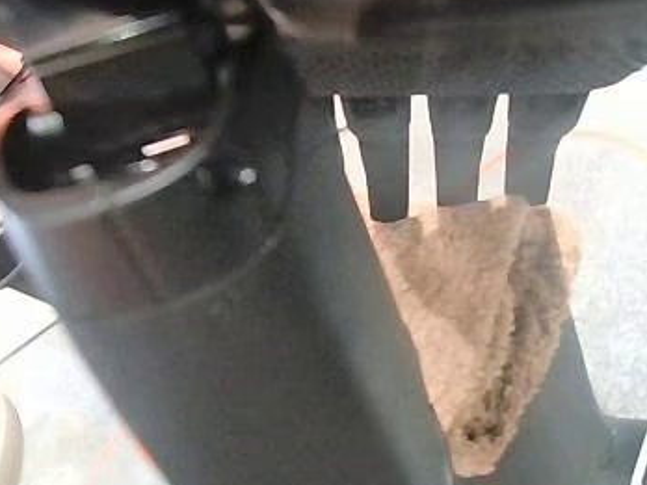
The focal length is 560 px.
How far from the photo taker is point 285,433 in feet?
0.204

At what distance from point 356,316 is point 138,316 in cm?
2.2

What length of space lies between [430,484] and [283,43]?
0.057 metres

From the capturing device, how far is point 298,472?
65mm

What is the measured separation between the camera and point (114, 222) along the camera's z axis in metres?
0.050

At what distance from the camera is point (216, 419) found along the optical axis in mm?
61

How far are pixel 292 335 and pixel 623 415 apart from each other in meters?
0.132

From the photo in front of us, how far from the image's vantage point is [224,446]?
0.063 metres

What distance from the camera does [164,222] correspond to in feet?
0.163

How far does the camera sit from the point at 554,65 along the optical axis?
0.061 m

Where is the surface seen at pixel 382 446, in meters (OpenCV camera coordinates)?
(0.007, 0.024, 0.065)

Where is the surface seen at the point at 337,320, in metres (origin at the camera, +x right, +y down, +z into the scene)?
(0.002, 0.008, 0.059)

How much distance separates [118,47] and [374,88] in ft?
0.091

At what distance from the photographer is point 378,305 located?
67 mm

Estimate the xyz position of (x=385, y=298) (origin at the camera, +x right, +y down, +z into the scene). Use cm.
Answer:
(0.8, 0.7, 7.2)

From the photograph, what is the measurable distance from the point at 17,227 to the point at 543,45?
0.054 metres

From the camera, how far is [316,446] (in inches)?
2.49
